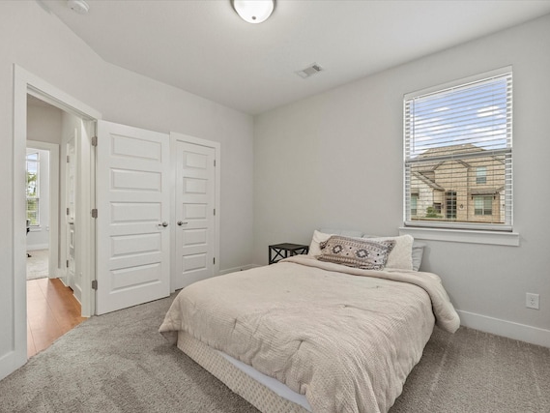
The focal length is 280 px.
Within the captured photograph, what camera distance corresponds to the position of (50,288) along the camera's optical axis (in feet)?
12.4

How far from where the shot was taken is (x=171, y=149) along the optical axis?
358 centimetres

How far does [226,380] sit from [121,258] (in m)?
1.97

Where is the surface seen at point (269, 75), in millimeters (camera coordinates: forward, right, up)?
(3262, -67, 1526)

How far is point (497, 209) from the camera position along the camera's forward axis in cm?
246

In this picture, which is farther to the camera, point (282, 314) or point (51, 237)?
point (51, 237)

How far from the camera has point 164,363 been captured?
1983 mm

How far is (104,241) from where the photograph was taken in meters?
2.90

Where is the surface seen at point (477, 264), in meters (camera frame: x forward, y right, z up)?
(2.50, 1.82, -0.52)

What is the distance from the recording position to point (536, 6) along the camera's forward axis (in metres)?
2.12

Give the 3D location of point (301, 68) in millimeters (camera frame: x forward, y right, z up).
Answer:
(3070, 288, 1522)

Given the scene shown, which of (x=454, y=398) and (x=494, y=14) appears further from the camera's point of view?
(x=494, y=14)

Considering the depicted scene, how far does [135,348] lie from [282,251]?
2240 millimetres

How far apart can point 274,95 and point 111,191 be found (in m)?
2.36

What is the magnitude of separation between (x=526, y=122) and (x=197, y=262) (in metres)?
3.85

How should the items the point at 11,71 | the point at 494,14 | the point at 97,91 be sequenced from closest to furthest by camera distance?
the point at 11,71 < the point at 494,14 < the point at 97,91

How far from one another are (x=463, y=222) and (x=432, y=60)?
163 centimetres

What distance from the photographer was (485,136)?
2.51 m

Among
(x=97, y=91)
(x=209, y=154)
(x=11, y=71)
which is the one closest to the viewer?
(x=11, y=71)

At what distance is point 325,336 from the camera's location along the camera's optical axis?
52.0 inches

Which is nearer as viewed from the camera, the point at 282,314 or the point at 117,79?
the point at 282,314

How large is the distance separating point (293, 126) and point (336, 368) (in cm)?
344

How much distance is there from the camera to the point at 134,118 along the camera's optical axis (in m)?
3.28
